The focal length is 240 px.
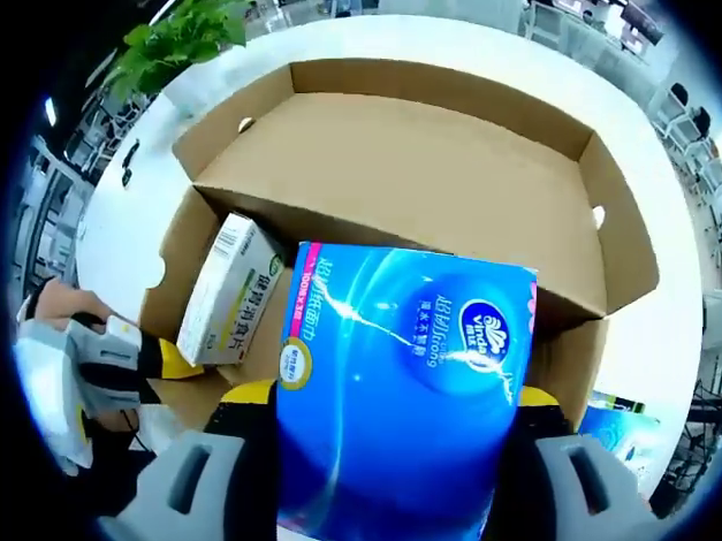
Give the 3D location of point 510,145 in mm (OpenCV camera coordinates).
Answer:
(115, -100, 145)

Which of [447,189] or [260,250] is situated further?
[260,250]

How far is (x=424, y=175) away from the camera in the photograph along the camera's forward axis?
0.13m

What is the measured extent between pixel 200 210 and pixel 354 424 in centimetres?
19.7

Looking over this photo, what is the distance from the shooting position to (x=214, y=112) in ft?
0.47

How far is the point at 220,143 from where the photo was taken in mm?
163

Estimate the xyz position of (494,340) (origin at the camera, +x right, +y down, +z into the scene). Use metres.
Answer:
(0.040, 0.021, 0.063)

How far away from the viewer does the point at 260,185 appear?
13.9 cm

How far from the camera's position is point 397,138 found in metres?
0.15

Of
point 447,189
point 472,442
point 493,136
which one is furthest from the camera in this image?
point 493,136

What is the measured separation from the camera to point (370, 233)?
0.398 feet

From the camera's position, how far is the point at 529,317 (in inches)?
2.51

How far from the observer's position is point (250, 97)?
0.16m

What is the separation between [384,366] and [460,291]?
3.2cm

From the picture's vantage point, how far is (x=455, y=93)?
157 millimetres

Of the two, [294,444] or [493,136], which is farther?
[493,136]

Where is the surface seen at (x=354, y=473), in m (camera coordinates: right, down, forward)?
(-0.004, 0.066, 0.059)

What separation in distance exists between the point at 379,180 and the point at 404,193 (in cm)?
1.8

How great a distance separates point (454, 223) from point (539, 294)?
0.06m

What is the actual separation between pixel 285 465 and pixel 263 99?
26.8 cm

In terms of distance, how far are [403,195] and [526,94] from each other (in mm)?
153

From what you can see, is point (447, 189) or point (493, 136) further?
point (493, 136)

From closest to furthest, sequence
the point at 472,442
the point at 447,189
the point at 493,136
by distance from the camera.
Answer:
the point at 472,442
the point at 447,189
the point at 493,136
